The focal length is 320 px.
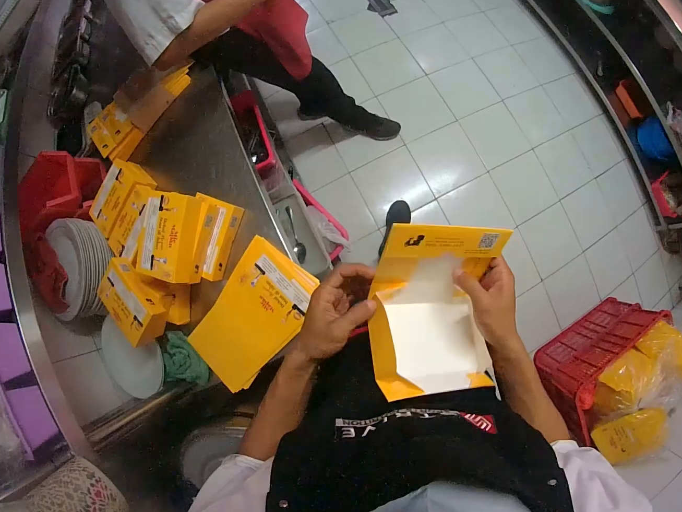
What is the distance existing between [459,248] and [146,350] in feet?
2.348

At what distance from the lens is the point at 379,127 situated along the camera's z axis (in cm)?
143.1

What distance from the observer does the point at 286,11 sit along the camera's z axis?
69.2 centimetres

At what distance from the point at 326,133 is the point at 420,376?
4.442 ft

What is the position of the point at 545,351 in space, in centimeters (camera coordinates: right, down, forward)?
(97.3, 47.7, 127.0)

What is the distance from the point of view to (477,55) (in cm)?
138.2

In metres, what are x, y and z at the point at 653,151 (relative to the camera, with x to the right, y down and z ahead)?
(1.657, -0.553, 1.021)

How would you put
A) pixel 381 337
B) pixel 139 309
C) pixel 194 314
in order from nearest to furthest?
1. pixel 381 337
2. pixel 139 309
3. pixel 194 314

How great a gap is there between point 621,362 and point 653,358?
0.139 m

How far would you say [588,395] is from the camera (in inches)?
33.47

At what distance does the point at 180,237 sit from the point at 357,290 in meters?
0.322

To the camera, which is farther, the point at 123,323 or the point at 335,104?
the point at 335,104

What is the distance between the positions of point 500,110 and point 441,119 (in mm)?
339

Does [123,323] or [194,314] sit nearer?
[123,323]

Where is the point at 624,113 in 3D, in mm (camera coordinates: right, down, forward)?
(1551, -788, 1118)

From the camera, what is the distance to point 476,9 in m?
1.338

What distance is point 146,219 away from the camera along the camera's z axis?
1.691 ft

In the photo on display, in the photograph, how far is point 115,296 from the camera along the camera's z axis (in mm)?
525

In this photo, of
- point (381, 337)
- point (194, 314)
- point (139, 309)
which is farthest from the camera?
point (194, 314)

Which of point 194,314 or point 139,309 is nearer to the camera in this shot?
point 139,309

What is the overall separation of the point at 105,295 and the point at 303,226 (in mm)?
641

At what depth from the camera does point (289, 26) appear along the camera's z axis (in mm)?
714

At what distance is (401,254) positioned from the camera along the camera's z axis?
34.5 cm
